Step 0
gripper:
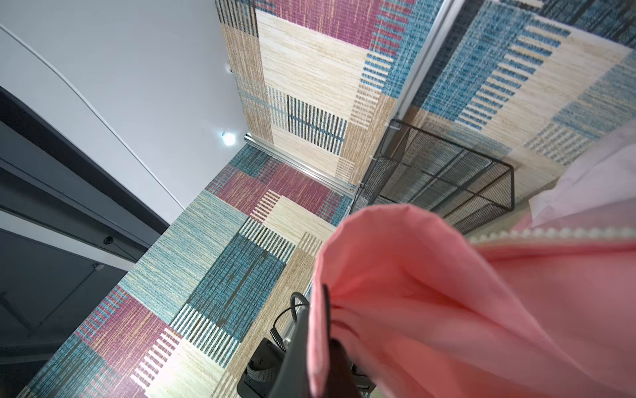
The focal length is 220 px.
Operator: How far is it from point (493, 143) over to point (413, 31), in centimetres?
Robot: 31.4 centimetres
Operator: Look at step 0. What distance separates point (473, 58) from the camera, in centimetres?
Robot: 44.1 centimetres
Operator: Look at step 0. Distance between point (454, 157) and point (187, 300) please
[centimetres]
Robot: 87.5 centimetres
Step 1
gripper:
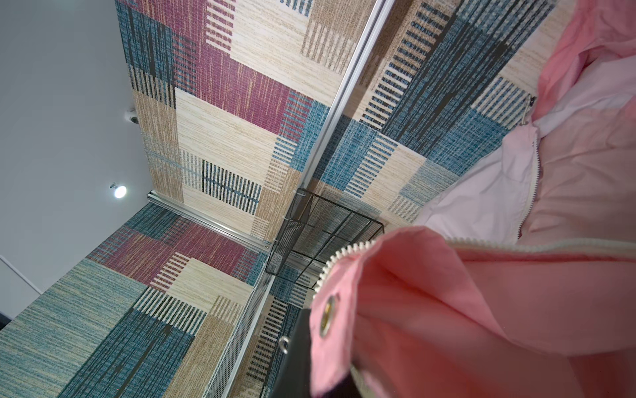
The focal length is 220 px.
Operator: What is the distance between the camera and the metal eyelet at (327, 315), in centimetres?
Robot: 8.1 centimetres
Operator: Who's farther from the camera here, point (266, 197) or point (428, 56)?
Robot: point (266, 197)
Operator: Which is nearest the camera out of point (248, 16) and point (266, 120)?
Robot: point (248, 16)
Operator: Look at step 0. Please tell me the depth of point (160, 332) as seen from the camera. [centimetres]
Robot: 66.9 centimetres
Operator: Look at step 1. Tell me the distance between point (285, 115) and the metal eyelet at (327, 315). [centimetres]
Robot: 58.5 centimetres
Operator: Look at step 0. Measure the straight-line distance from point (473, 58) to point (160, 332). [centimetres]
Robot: 102.5 centimetres
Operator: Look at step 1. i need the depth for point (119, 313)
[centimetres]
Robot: 67.6 centimetres
